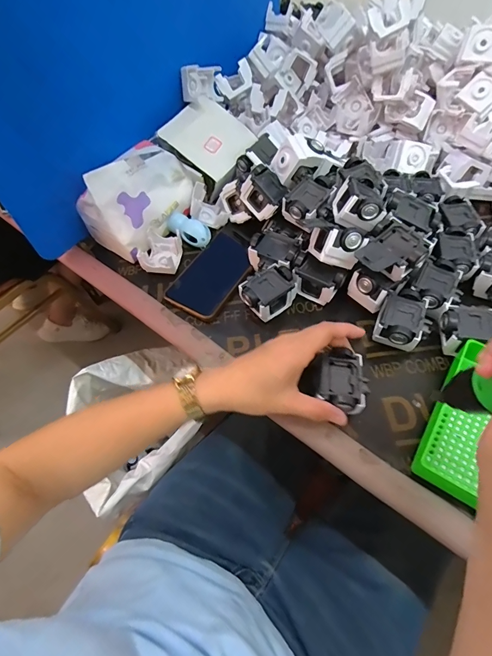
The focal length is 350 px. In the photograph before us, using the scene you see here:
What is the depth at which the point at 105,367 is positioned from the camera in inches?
23.45

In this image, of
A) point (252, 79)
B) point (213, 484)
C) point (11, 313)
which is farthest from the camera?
point (11, 313)

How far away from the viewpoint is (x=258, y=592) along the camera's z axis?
15.94 inches

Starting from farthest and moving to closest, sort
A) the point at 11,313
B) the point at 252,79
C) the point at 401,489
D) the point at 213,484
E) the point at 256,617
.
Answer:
the point at 11,313, the point at 252,79, the point at 213,484, the point at 256,617, the point at 401,489

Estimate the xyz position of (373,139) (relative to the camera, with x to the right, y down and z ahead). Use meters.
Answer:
(0.206, -0.305, 0.561)

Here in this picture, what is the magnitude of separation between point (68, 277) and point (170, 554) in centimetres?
87.8

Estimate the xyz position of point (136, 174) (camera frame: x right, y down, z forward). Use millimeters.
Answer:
(-140, -196, 444)

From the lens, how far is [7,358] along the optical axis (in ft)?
3.87

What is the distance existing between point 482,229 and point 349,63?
35.1 centimetres

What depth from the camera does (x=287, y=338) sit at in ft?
1.11

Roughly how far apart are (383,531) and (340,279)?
0.33 m

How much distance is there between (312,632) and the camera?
0.37 m

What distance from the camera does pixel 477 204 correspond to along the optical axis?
20.51 inches

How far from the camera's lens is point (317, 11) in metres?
0.61

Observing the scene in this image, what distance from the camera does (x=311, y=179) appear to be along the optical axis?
437 millimetres

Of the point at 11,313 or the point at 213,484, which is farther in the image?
the point at 11,313

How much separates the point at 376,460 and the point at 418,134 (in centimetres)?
51.0

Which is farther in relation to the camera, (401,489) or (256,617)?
(256,617)

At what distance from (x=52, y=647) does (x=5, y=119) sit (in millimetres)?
499

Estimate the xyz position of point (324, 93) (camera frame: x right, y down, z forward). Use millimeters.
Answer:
(132, -394, 583)

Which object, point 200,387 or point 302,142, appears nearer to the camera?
point 200,387

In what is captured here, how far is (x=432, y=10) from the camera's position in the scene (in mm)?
806

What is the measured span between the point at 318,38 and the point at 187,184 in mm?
334
